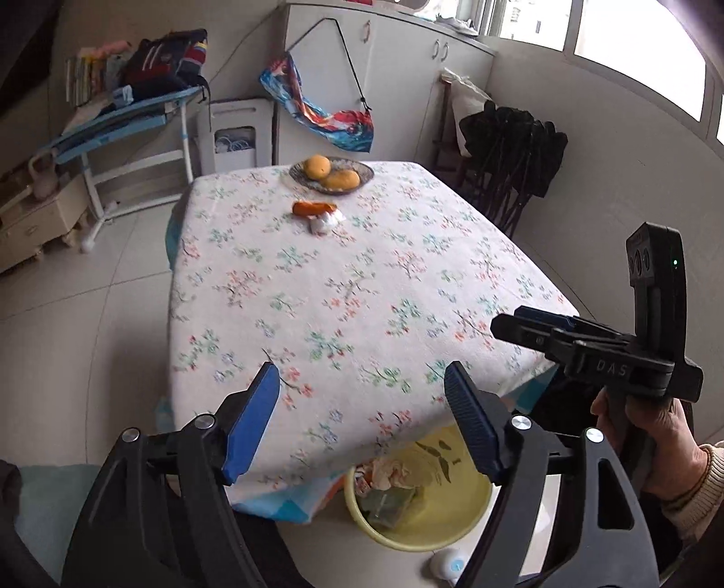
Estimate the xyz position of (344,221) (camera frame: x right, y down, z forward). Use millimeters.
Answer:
(-22, -105, 393)

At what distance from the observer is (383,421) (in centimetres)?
20.5

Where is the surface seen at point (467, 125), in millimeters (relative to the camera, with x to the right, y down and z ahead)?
(515, -810, 1083)

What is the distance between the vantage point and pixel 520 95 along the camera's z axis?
1.054 m

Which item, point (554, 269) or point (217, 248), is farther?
point (554, 269)

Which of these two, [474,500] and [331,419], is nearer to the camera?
[331,419]

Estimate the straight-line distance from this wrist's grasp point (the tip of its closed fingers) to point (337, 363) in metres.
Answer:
0.109

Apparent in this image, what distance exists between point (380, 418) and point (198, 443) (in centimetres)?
16.7

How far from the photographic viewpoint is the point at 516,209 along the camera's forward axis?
1154 millimetres

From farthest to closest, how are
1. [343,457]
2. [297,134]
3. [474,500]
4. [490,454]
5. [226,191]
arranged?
[297,134]
[226,191]
[474,500]
[343,457]
[490,454]

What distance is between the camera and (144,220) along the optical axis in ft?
3.395

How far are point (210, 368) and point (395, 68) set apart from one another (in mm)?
1487

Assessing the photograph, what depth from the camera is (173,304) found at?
0.813 feet

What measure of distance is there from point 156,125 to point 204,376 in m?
1.044

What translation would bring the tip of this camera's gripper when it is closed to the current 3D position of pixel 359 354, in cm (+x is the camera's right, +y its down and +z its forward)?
(0.0, 1.9, 11.4)

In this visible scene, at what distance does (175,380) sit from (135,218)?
4.484 feet

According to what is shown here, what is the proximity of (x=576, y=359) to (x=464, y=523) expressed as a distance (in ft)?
1.070

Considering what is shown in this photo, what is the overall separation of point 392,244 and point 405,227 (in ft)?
0.182

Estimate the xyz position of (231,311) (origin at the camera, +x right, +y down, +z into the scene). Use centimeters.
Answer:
(-12.6, 1.7, 25.5)

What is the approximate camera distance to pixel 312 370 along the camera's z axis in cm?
22.7

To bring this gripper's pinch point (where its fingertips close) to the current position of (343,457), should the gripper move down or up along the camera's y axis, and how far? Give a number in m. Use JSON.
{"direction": "down", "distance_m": 0.096}

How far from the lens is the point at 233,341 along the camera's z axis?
233 millimetres

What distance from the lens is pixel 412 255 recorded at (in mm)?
360

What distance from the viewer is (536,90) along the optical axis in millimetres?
953

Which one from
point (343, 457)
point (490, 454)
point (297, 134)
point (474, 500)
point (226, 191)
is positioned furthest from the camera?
point (297, 134)

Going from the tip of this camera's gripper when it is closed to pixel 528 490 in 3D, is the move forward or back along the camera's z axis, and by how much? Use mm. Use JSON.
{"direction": "back", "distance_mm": 88}

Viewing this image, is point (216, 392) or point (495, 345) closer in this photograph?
point (216, 392)
